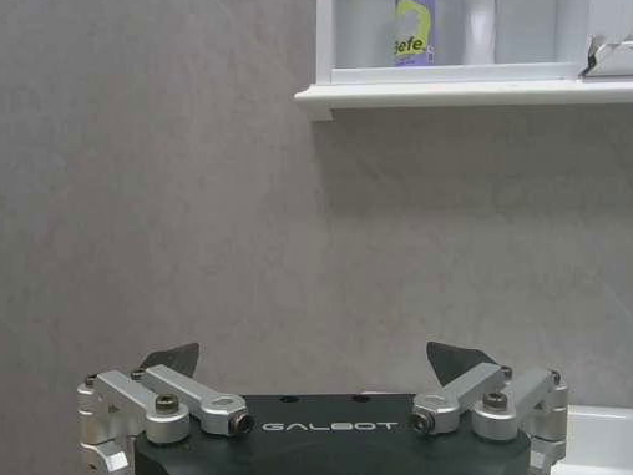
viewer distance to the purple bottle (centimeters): 55
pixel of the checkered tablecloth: Checkered tablecloth not visible
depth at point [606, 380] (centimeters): 63
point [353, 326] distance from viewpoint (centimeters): 67
